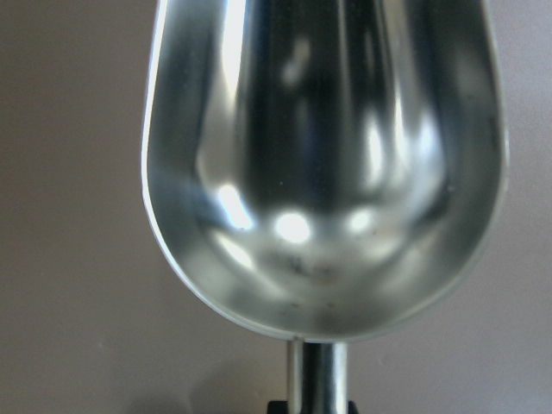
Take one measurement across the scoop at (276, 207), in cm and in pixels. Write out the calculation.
Actual span ~ 14.3 cm
Opposite edges: (146, 207), (496, 207)
Span in the image = 496 - 146 = 350 px
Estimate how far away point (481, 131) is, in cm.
16.6
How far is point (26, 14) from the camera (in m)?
0.18
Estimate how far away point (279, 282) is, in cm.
13.4
